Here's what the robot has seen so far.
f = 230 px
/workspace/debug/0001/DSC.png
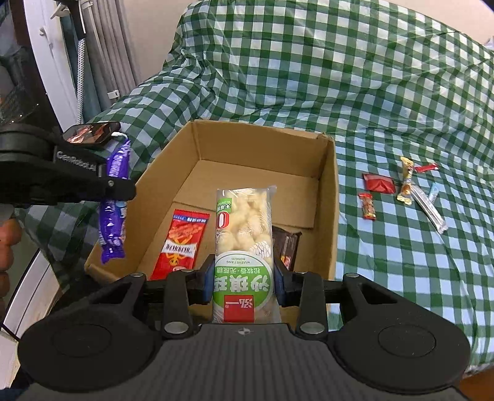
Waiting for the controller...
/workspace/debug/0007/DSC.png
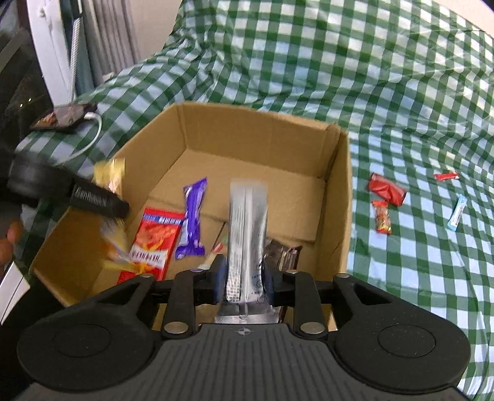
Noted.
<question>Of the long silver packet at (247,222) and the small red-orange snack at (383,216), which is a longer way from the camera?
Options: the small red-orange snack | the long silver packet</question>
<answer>the small red-orange snack</answer>
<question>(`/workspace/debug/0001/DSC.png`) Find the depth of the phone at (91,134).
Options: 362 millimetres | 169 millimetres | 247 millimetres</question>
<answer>362 millimetres</answer>
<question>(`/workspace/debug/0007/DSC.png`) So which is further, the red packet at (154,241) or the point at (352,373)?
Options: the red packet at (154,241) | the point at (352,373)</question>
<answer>the red packet at (154,241)</answer>
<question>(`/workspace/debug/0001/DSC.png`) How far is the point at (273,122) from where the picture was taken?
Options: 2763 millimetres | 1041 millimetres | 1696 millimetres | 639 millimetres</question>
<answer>639 millimetres</answer>
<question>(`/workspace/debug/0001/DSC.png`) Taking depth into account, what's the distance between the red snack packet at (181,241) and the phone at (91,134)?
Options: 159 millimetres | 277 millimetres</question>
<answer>277 millimetres</answer>
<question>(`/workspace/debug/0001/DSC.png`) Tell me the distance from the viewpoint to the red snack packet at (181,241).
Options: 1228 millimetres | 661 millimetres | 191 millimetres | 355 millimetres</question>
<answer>355 millimetres</answer>
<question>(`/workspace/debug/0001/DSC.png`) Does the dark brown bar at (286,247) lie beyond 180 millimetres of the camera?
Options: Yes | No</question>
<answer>Yes</answer>
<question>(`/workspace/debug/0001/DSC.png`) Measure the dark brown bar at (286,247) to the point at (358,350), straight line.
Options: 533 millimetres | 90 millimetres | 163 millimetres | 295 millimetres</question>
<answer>295 millimetres</answer>
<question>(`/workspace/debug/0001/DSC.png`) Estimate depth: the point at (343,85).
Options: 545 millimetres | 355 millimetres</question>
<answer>545 millimetres</answer>
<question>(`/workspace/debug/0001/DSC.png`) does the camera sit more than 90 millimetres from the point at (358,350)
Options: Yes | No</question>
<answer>No</answer>
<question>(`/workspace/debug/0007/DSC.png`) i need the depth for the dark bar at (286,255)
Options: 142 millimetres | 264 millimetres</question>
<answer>264 millimetres</answer>
